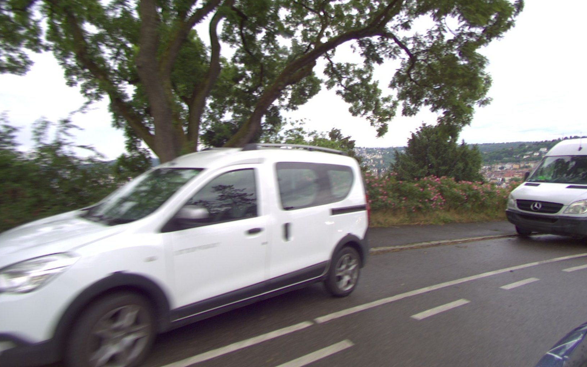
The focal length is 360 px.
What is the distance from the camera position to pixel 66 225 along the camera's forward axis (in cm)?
286

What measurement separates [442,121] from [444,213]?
3886 millimetres

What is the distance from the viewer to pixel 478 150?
21.9 meters

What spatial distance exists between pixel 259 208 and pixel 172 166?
3.31 ft

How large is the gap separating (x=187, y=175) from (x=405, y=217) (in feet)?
29.4

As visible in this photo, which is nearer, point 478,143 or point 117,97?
point 117,97

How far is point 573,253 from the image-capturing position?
24.5 feet

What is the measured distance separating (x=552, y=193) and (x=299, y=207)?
7712 mm

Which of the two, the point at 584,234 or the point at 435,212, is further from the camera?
the point at 435,212

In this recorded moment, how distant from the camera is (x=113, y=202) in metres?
3.75

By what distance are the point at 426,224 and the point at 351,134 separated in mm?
31739

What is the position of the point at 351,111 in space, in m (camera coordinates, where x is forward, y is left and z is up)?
(17.05, -2.72, 3.32)

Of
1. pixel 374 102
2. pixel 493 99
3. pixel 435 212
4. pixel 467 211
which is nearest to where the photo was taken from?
pixel 435 212

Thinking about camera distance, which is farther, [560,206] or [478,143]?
[478,143]

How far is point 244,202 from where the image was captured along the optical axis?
3909 mm

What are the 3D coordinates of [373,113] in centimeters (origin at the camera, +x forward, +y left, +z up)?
(1700, -376, 316)

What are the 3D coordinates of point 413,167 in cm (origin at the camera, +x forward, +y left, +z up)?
(2166, -713, 93)

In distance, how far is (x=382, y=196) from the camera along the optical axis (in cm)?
1046

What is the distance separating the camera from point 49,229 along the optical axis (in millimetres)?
2775

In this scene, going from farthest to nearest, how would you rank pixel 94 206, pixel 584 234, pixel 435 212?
1. pixel 435 212
2. pixel 584 234
3. pixel 94 206

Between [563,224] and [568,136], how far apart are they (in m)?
3.16

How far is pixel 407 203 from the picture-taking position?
11.3 metres

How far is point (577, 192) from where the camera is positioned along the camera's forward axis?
847cm
